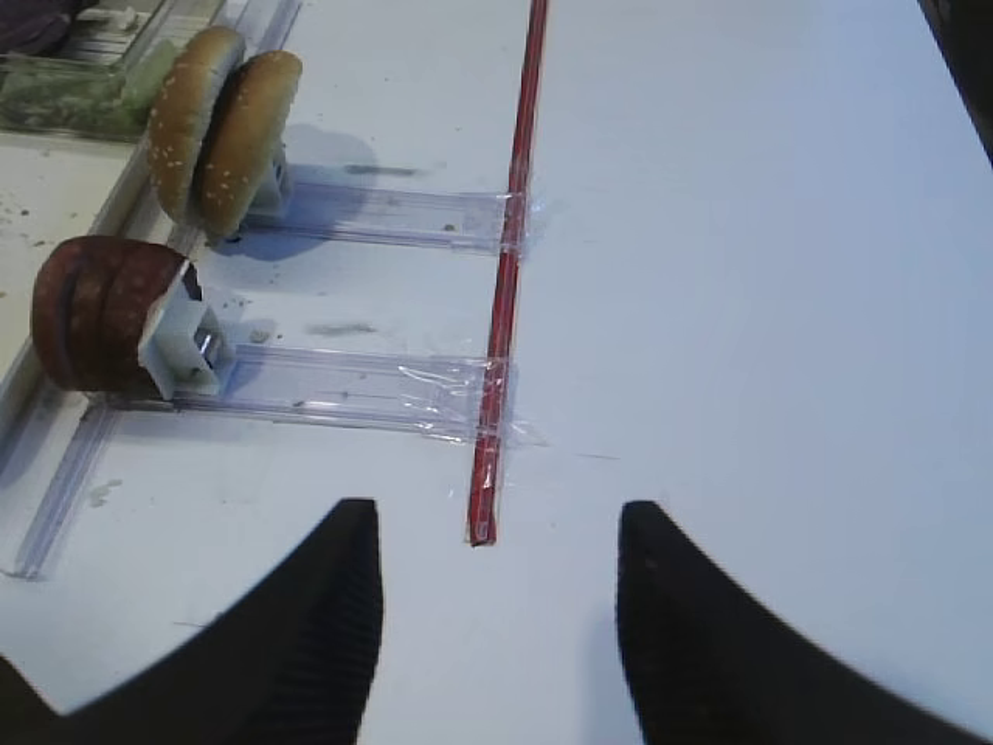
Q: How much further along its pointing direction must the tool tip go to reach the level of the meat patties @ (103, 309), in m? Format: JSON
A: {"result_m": 0.144}
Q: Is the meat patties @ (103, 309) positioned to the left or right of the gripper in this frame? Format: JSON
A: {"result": "left"}
